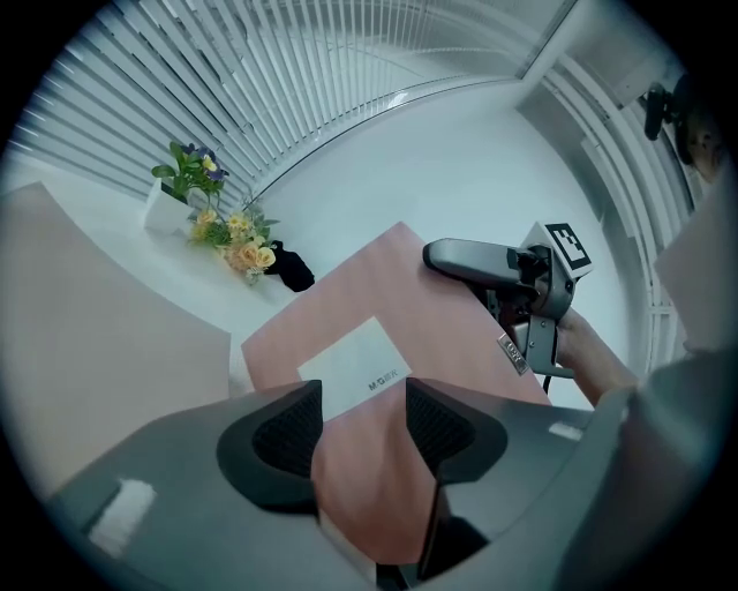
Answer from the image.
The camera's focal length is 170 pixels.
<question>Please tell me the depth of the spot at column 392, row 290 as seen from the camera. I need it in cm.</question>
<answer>The distance from the camera to the spot at column 392, row 290 is 14.5cm.</answer>
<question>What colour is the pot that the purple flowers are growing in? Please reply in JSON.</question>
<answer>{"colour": "white"}</answer>
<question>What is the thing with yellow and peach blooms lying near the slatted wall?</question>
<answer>It is a bunch of flowers.</answer>
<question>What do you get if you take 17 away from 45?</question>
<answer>28</answer>
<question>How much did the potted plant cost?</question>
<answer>I can't tell the plant's price from the photo.</answer>
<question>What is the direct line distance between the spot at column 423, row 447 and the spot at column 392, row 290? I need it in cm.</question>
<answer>The estimated distance from the spot at column 392, row 290 to the spot at column 423, row 447 is 11.2cm.</answer>
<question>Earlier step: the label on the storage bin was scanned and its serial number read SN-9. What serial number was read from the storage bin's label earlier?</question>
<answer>SN-9</answer>
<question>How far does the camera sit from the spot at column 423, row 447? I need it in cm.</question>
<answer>The estimated depth of the spot at column 423, row 447 from the camera is 7.4cm.</answer>
